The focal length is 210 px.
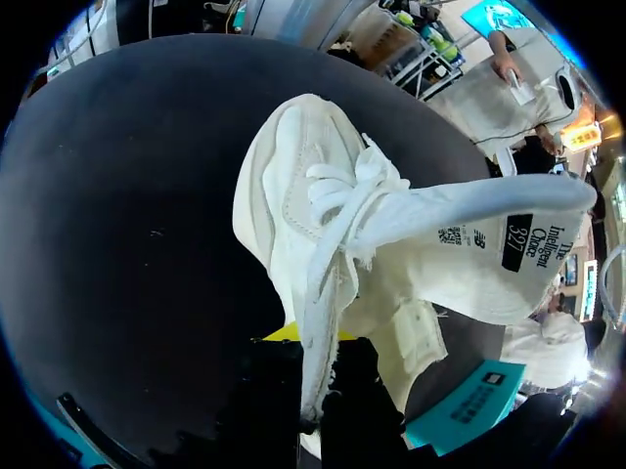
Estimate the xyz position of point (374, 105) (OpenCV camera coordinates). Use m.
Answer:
(0.102, -0.218, 0.273)

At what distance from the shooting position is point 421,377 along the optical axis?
0.753 ft

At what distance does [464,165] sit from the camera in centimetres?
37.6

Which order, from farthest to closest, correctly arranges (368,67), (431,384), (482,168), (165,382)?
1. (368,67)
2. (482,168)
3. (431,384)
4. (165,382)

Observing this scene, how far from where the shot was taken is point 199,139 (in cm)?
16.6

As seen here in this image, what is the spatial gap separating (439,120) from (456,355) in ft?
1.704

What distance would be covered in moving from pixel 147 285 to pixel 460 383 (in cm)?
55.7

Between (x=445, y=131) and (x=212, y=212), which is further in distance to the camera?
(x=445, y=131)

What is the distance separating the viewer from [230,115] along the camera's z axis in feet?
0.598

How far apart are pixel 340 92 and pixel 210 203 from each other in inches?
9.67

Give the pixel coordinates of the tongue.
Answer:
[489,238]

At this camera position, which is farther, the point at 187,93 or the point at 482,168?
the point at 482,168

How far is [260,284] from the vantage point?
17.1 centimetres

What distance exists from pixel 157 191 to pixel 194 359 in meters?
0.152

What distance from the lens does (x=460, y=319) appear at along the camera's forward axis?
11.13 inches

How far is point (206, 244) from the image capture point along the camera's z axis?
159 millimetres

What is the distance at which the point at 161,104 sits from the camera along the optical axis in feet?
0.496

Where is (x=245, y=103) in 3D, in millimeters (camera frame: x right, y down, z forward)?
(-74, -156, 191)
